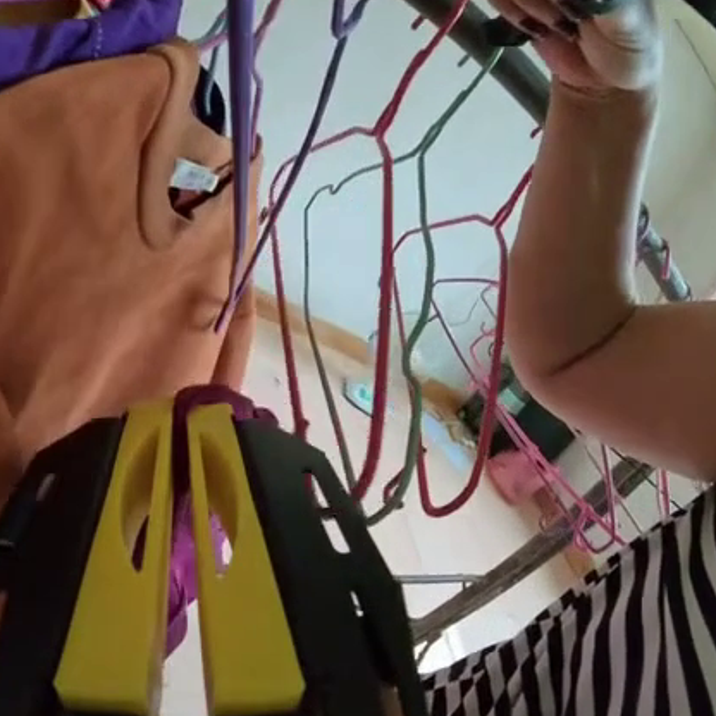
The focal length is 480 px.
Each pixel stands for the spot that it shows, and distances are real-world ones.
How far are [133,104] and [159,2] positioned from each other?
0.065 metres

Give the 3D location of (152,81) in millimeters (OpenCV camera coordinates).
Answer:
(-74, -115, 168)

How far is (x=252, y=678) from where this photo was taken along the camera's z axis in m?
0.058

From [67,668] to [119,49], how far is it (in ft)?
0.697

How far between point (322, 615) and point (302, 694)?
0.014 metres

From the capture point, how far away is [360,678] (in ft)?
0.204

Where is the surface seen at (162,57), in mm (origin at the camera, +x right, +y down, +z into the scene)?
(-72, -131, 175)

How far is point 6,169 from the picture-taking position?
4.26 inches

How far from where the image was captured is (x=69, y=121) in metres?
0.127

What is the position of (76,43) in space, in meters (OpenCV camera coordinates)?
(-0.091, -0.121, 0.138)

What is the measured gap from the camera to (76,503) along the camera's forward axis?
74 millimetres

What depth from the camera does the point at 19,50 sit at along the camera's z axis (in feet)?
0.365

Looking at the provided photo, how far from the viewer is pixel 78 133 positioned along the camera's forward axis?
135 mm

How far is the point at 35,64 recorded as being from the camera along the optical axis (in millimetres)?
119

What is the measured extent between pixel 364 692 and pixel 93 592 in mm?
45

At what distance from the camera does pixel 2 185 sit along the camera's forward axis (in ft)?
0.361
